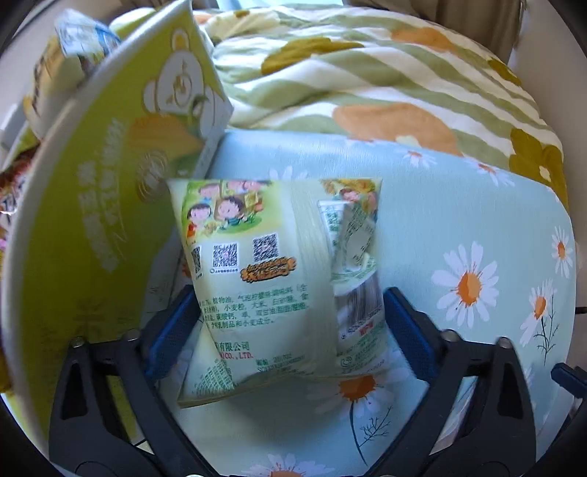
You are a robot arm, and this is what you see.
The picture puts the surface at (258,409) at a depth of 11 cm.
The picture puts the surface at (239,251) at a depth of 8 cm.
The picture puts the surface at (171,50) at a depth of 8 cm.
The picture puts the surface at (313,287) at a depth of 7 cm.
The picture puts the surface at (243,366) at a depth of 7 cm.
The picture puts the surface at (459,255) at a depth of 12 cm.
A straight line from the surface at (459,255) to the surface at (258,409) would be 17 cm long.
Seen from the camera, the surface at (212,175) lies at a depth of 17 cm.
